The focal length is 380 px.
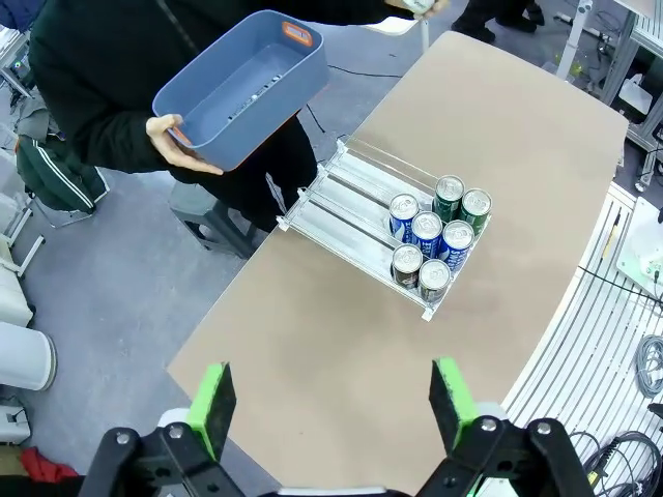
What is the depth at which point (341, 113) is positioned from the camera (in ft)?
6.69

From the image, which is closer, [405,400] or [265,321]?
[405,400]

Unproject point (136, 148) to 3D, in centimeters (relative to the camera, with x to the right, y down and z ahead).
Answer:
(-35.4, -18.6, 59.1)

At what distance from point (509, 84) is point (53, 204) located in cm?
234.9

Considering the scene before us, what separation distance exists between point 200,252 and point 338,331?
1373mm

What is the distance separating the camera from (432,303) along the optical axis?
0.68m

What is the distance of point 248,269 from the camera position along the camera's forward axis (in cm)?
80.0

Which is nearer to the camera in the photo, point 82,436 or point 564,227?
point 564,227

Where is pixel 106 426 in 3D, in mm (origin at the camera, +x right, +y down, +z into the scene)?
(-1242, 960, 1619)

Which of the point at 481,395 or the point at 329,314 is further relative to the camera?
the point at 329,314

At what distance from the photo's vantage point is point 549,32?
1999 millimetres

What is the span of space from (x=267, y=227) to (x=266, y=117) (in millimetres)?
817

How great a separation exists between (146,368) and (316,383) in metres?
1.43

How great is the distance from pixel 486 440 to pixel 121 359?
211.4 cm

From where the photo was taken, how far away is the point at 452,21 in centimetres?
214.4

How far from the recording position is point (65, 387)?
173.8 cm

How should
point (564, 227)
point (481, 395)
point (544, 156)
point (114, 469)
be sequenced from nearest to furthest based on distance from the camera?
point (114, 469) < point (481, 395) < point (564, 227) < point (544, 156)

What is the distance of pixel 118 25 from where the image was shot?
19.42 inches

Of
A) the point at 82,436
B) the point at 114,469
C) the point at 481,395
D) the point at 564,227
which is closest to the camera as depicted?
the point at 114,469

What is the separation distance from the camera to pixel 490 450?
3.30 inches

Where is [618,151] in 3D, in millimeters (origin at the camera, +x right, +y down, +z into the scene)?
(722, -252, 715)

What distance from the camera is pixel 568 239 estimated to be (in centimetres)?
68.1

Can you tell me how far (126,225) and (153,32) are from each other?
5.857 ft
